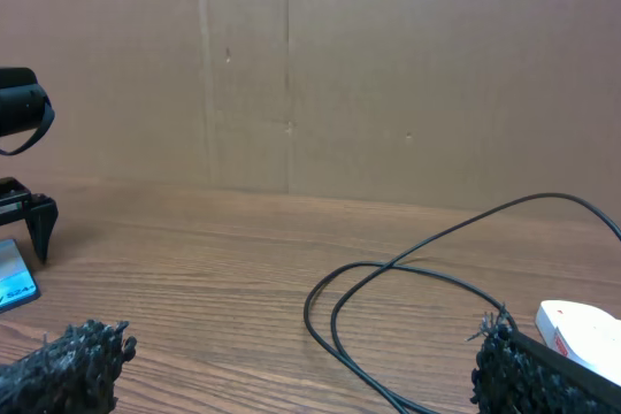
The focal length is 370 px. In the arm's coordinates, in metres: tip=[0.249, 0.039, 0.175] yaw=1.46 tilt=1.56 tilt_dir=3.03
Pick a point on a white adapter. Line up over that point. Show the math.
White adapter: pixel (581, 331)
Going straight down, the gripper lands: below the picture
Error right in the picture ≈ 0.217 m
Error up in the picture ≈ 0.149 m
Picture right, in the arm's axes = (cos(yaw), sin(yaw)) = (cos(1.46), sin(1.46)) = (0.111, 0.994)
Picture up, in the arm's axes = (-sin(yaw), cos(yaw)) = (-0.994, 0.111)
Move = error right × picture right + error up × picture up = 0.217 × (0.111, 0.994) + 0.149 × (-0.994, 0.111) = (-0.124, 0.232) m
New position = tip + move = (0.249, 0.039) + (-0.124, 0.232) = (0.125, 0.271) m
Distance to move = √((-0.124)² + 0.232²) = 0.263 m
Lined up to begin with (within 0.02 m)? 0.263 ≥ 0.02, so no
